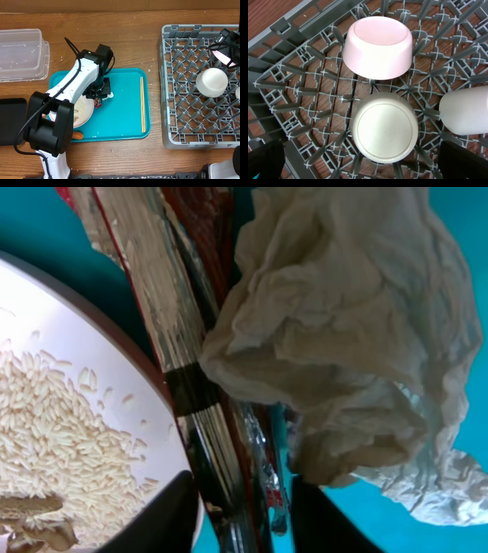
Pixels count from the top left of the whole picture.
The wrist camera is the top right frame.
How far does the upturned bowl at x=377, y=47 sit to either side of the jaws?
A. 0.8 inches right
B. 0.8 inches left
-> A
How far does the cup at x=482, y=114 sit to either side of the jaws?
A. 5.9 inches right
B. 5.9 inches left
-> A
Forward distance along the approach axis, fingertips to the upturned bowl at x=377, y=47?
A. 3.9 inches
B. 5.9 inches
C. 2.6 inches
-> B
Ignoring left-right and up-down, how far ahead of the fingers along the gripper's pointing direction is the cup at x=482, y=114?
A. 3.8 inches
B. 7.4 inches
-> A
